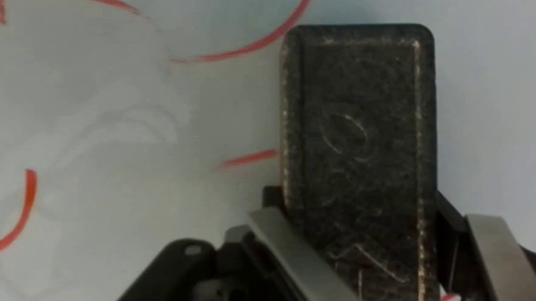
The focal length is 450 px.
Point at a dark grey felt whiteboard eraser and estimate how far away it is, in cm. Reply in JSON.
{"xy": [358, 71], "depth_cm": 14.1}
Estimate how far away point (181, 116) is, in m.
0.17
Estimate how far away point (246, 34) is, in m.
0.17
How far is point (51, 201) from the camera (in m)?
0.16
